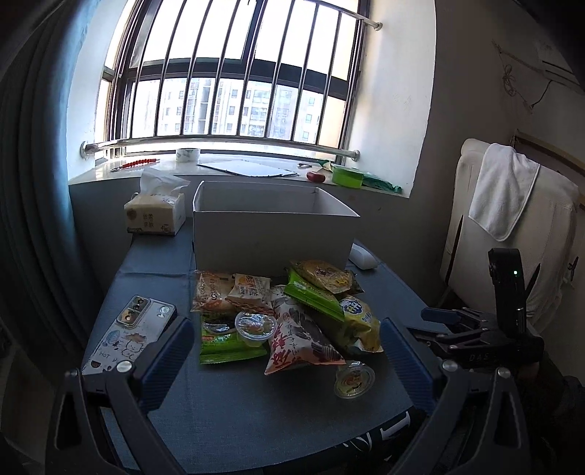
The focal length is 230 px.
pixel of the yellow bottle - Not in this picture.
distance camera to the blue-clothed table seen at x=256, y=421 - 17.6 cm.
